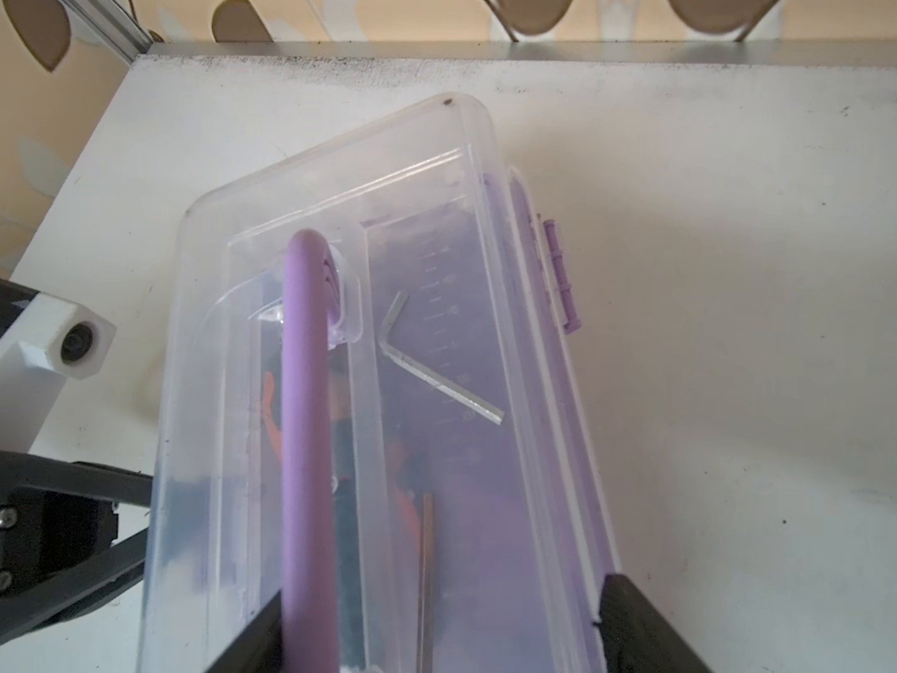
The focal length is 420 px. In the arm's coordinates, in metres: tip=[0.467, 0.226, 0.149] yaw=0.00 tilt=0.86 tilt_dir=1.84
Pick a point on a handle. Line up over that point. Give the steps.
Handle: at (305, 451)
Spot straight below the gripper: (529, 558)
Offset right in the picture ≈ -0.023 m
Offset up in the picture ≈ 0.028 m
Picture right, in the arm's axes = (cos(yaw), sin(yaw)) = (cos(0.00), sin(0.00)) = (1.000, 0.000)
Picture up, in the arm's axes = (-sin(yaw), cos(yaw)) = (0.000, 1.000)
Move = offset right · picture right + offset up · picture up = -0.023 · (1.000, 0.000) + 0.028 · (0.000, 1.000) = (-0.023, 0.028) m
Goal = tip + move = (0.467, 0.226) + (-0.023, 0.028) = (0.444, 0.254) m
Distance to move = √((-0.023)² + 0.028²) = 0.036 m
Lined up already (within 0.02 m)? 0.036 ≥ 0.02, so no
